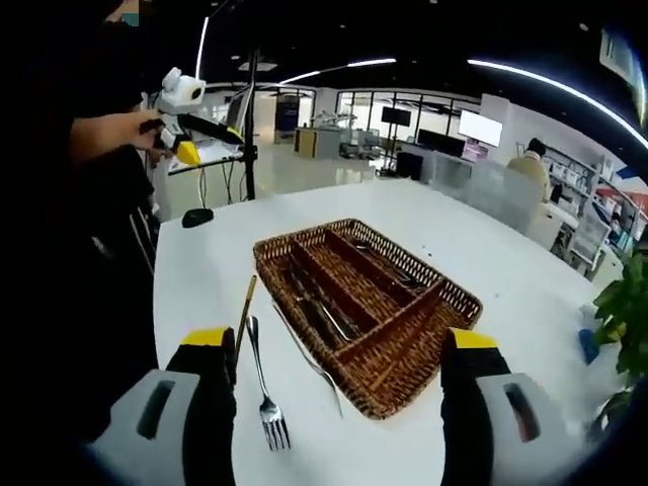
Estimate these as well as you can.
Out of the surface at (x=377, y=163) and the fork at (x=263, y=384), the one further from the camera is the surface at (x=377, y=163).
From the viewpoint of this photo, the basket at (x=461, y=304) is 0.323 m away.
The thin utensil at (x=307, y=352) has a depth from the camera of 0.256 m.
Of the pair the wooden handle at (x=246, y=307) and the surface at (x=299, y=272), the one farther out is the surface at (x=299, y=272).
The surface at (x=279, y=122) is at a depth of 6.017 m.
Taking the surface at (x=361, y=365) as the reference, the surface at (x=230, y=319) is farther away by 0.040 m.
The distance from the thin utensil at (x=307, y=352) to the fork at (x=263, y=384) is 0.076 m.
